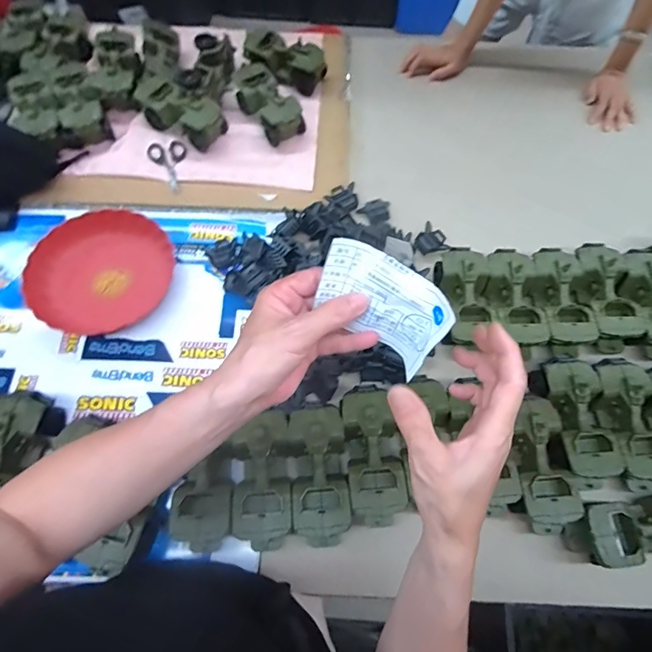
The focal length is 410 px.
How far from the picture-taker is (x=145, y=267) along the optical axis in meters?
0.767

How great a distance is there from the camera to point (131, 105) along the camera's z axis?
89.9 cm

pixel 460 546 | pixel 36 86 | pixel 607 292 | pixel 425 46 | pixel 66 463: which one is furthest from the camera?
pixel 425 46

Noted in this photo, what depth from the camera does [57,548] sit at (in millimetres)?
302

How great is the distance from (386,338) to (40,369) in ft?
2.101

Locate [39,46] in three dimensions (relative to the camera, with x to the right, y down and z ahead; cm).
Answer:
(-59.0, -57.4, 90.6)

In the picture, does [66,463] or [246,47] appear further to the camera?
[246,47]

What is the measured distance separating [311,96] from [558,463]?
0.862 metres

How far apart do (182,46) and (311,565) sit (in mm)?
1074

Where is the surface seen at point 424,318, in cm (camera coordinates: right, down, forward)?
(6.8, -0.4, 28.3)

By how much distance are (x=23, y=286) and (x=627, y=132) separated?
1.229 m

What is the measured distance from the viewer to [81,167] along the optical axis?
2.823 ft

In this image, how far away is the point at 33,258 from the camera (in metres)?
0.727

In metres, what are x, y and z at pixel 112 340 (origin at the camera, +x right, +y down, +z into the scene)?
(-0.357, 0.027, 0.705)

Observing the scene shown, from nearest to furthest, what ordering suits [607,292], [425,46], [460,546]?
[460,546]
[607,292]
[425,46]

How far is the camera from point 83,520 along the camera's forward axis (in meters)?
0.302

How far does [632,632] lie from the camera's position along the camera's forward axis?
2.962 feet

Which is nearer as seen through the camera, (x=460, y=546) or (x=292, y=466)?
(x=460, y=546)

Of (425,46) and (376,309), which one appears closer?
(376,309)

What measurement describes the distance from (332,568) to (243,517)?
152 mm

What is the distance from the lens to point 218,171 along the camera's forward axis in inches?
34.01

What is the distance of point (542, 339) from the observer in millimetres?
639

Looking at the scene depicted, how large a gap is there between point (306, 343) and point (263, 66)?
0.842 meters
